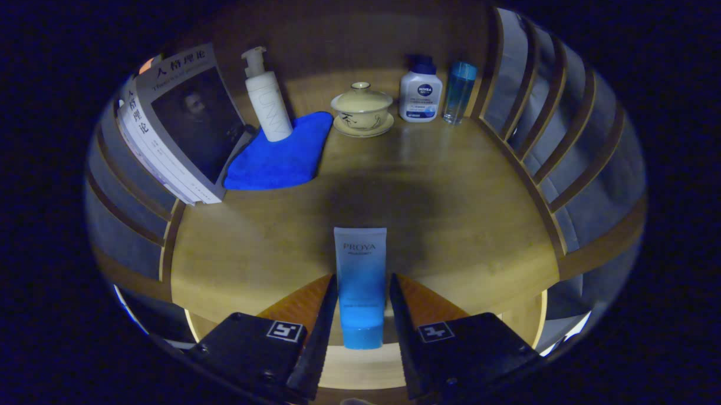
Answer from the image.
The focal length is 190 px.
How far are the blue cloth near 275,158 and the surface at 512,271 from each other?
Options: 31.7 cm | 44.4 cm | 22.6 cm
31.7 cm
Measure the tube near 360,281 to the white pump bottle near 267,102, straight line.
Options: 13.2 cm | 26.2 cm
26.2 cm
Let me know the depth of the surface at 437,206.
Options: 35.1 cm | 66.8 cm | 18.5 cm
18.5 cm
